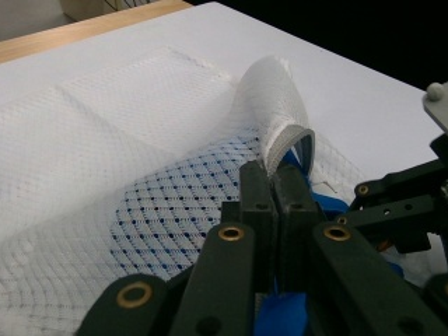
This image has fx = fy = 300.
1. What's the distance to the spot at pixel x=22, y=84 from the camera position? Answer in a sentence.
In camera coordinates, the spot at pixel x=22, y=84 has a depth of 310 mm.
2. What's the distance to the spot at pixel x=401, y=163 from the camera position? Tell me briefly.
The depth of the spot at pixel x=401, y=163 is 268 mm.
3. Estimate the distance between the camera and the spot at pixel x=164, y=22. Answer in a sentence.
Measured from the camera, the spot at pixel x=164, y=22 is 428 mm away.
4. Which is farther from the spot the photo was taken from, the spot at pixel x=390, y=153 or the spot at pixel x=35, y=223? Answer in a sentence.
Depth comparison of the spot at pixel x=390, y=153 and the spot at pixel x=35, y=223: the farther is the spot at pixel x=390, y=153.
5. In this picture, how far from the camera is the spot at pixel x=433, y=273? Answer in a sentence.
From where the picture was taken, the spot at pixel x=433, y=273 is about 199 mm away.
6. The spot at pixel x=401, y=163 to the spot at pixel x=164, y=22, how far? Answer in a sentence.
The direct distance between the spot at pixel x=401, y=163 and the spot at pixel x=164, y=22 works out to 353 mm.
